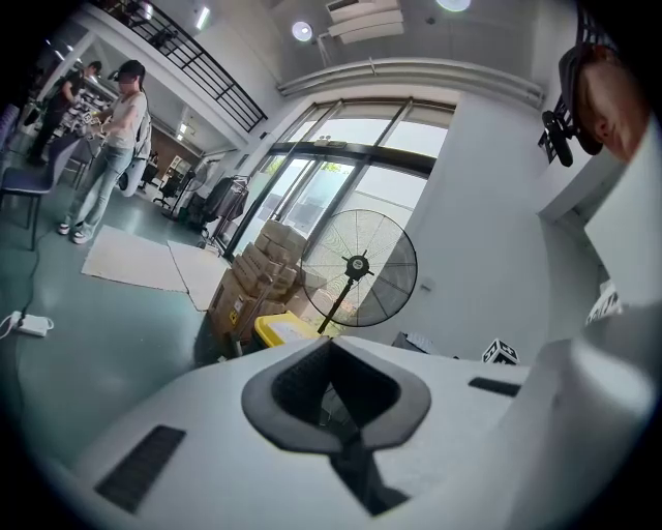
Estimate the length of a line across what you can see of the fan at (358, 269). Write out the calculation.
Real span ≈ 80.2 cm
Opposite edges: (350, 210), (367, 325)
Apparent span = √((367 - 350)² + (325 - 210)²) = 116 px
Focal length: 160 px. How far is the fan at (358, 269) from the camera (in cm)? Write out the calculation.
Depth = focal length · real span / apparent span = 160 · 80.2 / 116 = 110.6 cm
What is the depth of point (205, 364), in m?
0.752
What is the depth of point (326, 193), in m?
2.228
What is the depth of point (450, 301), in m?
1.008
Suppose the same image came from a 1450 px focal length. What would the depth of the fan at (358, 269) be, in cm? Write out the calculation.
Depth = focal length · real span / apparent span = 1450 · 80.2 / 116 = 1002.5 cm
